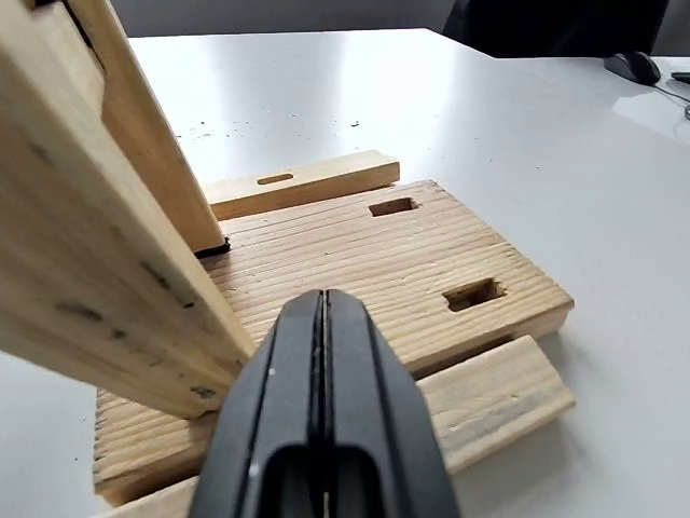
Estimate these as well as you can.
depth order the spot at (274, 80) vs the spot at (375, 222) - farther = the spot at (274, 80)
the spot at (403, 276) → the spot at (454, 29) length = 41.5 in
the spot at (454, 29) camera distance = 35.7 in
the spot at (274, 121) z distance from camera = 15.1 in
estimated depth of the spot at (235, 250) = 7.2 in
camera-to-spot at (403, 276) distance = 6.5 in
